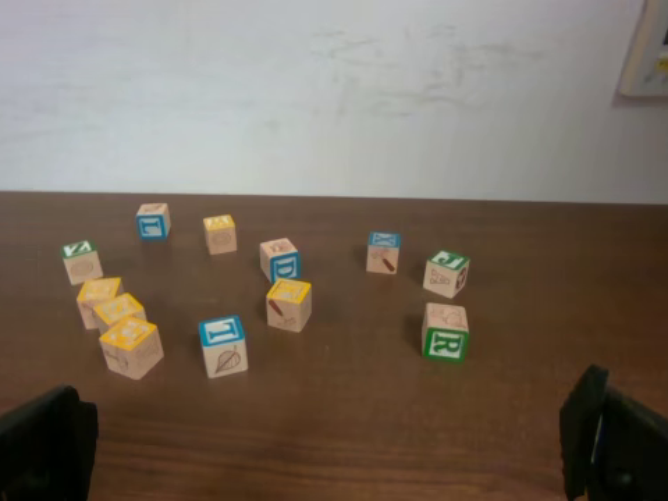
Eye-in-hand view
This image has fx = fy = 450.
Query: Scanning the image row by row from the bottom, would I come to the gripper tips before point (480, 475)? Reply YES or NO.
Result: NO
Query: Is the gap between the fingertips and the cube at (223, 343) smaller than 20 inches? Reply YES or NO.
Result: YES
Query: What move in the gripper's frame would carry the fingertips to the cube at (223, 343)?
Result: 2.4 inches left, 4.9 inches down, 7.7 inches forward
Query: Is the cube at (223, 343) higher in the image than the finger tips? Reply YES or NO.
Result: YES
